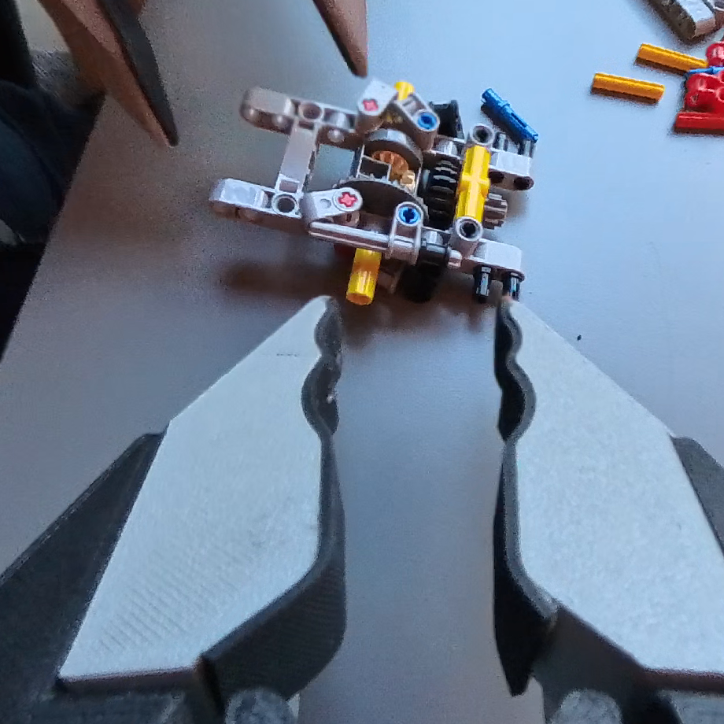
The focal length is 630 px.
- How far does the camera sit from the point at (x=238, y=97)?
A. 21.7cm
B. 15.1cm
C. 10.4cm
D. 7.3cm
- A
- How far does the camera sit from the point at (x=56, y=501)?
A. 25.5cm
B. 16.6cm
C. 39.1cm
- B
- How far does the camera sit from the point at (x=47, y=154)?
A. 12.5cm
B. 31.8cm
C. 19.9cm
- B
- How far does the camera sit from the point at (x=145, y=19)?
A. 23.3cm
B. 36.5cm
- A
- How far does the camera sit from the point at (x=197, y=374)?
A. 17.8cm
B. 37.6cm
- A
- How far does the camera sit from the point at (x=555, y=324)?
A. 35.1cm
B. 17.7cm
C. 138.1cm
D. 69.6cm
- B
